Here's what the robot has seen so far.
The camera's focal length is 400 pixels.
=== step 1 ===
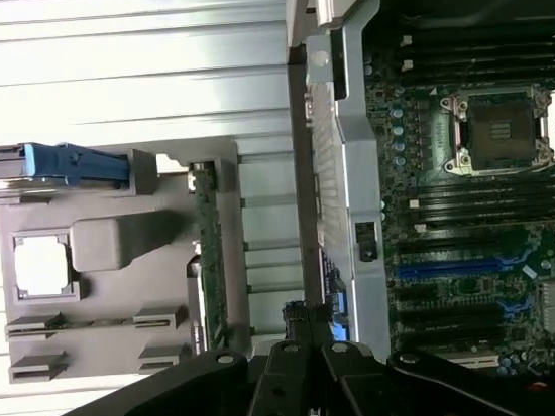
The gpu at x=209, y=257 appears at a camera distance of 29.7 centimeters.
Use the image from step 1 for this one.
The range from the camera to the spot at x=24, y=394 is 37.9 centimeters.
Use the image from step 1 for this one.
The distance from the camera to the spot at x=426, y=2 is 29.6 centimeters.
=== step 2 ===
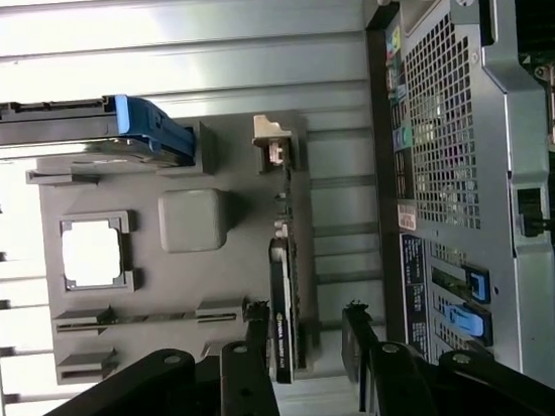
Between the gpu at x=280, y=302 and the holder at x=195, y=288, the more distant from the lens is the holder.
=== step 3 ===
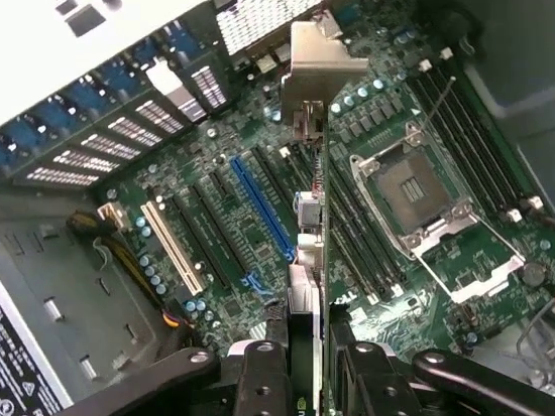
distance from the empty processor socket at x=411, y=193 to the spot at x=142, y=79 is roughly 23.0 centimeters
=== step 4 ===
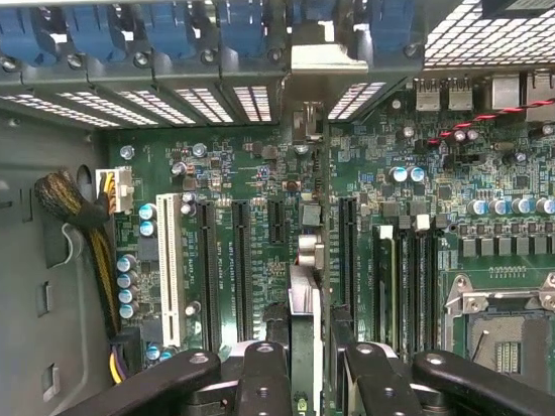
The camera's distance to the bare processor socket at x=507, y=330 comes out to 23.4 centimeters.
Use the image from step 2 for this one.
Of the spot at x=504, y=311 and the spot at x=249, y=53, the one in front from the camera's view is the spot at x=504, y=311.
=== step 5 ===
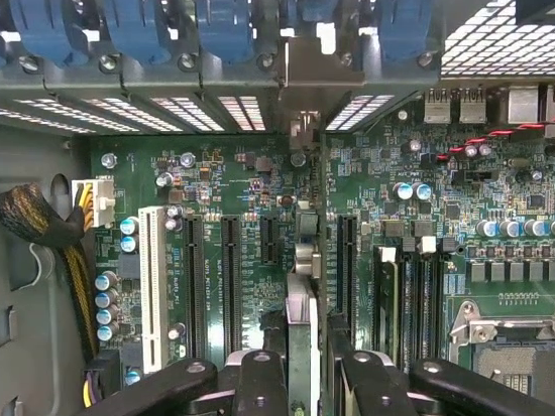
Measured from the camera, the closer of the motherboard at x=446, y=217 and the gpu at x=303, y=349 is the gpu.
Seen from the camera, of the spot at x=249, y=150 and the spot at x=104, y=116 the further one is the spot at x=249, y=150.
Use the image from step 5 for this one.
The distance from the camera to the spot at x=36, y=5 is 8.6 centimeters.
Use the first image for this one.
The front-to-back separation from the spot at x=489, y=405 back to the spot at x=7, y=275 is 27.9 centimeters.
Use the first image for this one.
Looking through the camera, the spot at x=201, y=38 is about 35.9 centimeters away.
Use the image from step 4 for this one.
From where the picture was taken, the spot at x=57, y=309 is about 18.8 centimeters away.
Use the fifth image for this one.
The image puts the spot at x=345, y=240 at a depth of 20.6 centimeters.
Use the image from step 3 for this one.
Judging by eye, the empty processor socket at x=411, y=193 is 33.7 centimeters from the camera.
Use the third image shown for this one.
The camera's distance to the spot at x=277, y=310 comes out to 14.4 centimeters.
